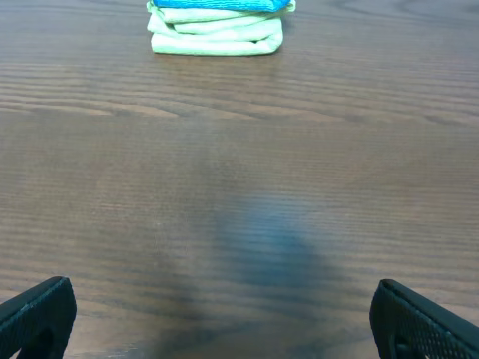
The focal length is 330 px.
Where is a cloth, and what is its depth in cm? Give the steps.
Location: (196, 21)
Endpoints: (160, 18), (279, 16)
Apparent size = √((279 - 160)² + (18 - 16)²) = 119 px
Real size ≈ 13.3 cm
Depth = focal length × real size / apparent size = 330 × 13.3 / 119 = 36.9 cm
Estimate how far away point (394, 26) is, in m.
0.420
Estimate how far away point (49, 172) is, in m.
0.260
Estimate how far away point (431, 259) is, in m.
0.221
